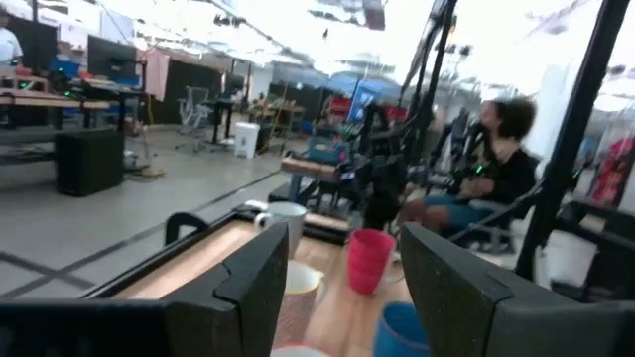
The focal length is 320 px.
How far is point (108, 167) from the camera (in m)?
3.297
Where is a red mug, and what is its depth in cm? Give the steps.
Pixel: (369, 260)
Edge pixels: (353, 290), (376, 230)
Size in pixels = √((376 - 353)² + (290 - 230)²) = 64 px
Physical size ≈ 12.6 cm
Distance from the camera = focal length × physical size / size in pixels = 320 × 12.6 / 64 = 63.0 cm
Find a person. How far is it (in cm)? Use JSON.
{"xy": [499, 173], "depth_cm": 188.4}
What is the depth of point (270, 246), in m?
0.084
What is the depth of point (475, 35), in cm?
446.3
